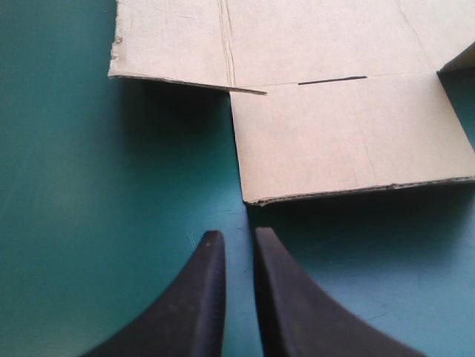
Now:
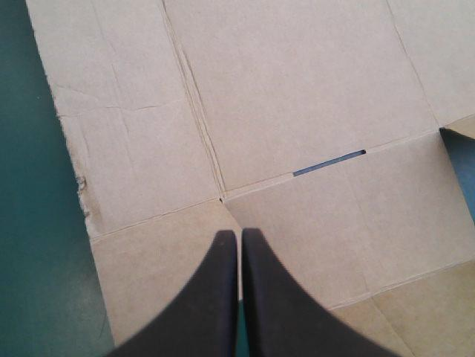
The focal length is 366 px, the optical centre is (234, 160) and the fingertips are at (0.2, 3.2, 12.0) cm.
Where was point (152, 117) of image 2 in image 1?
[188, 23]
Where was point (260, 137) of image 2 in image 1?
[274, 57]
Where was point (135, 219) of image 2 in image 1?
[152, 72]
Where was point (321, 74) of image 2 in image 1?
[334, 26]
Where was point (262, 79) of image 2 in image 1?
[284, 23]
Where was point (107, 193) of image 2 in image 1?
[136, 50]
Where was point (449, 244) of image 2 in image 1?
[446, 160]
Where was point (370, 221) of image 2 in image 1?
[365, 128]
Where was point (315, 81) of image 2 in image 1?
[328, 29]
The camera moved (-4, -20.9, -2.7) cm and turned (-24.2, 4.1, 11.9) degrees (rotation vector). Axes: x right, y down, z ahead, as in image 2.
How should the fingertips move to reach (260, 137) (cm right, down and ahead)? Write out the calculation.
Match in image 1: (274, 57)
Lens distortion: small
Corrected for the turn = (274, 57) rotated by (24.2, -4.1, -11.9) degrees = (208, -150)
Shift in y = -150 - 137 = -287 px
Pixels from centre = -150 - 160 = -310 px
Depth = (focal length * move down - pixels from centre * move ahead) / shift = (366 * (-20.9) - (-310) * (-2.7)) / (-287) = (-7649.4 - 837) / (-287) = -8486.4 / (-287) = 29.6 cm
Right of the camera = (x - centre x) * depth / focal length = (260 - 234) * 29.6 / 366 = 2.1 cm
Down from the camera = (y - centre y) * depth / focal length = (137 - 160) * 29.6 / 366 = -1.9 cm
Offset = (right, down, depth) - fingertips = (2.1, -1.9, 29.6) - (0.2, 3.2, 12.0) = (1.9, -5.1, 17.6) cm
If I closed now, would that point be between the fingertips? no
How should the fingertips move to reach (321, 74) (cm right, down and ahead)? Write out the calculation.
Match in image 1: (334, 26)
Lens distortion: small
Corrected for the turn = (334, 26) rotated by (24.2, -4.1, -11.9) degrees = (276, -215)
Shift in y = -215 - 74 = -289 px
Pixels from centre = -215 - 160 = -375 px
Depth = (focal length * move down - pixels from centre * move ahead) / shift = (366 * (-20.9) - (-375) * (-2.7)) / (-289) = (-7649.4 - 1012.5) / (-289) = -8661.9 / (-289) = 30.0 cm
Right of the camera = (x - centre x) * depth / focal length = (321 - 234) * 30.0 / 366 = 7.1 cm
Down from the camera = (y - centre y) * depth / focal length = (74 - 160) * 30.0 / 366 = -7.0 cm
Offset = (right, down, depth) - fingertips = (7.1, -7.0, 30.0) - (0.2, 3.2, 12.0) = (6.9, -10.2, 18.0) cm
If I closed now, would that point be between the fingertips? no
